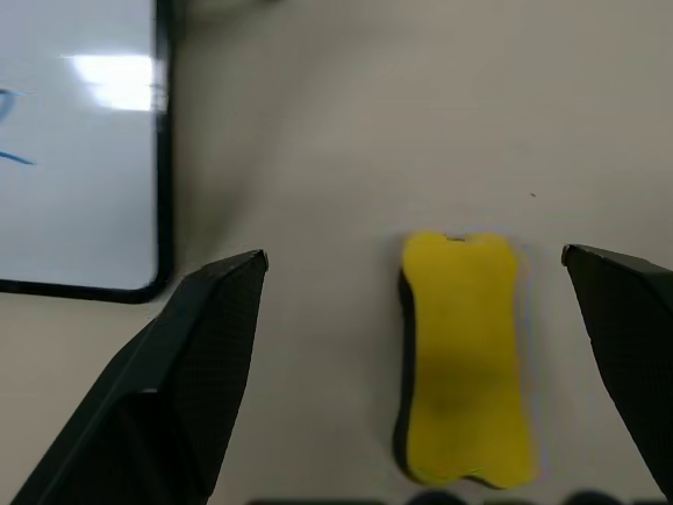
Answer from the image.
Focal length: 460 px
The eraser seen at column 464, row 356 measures 3.6 cm across.
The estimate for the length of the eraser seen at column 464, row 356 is 7.5 cm.
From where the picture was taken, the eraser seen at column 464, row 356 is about 13.9 cm away.
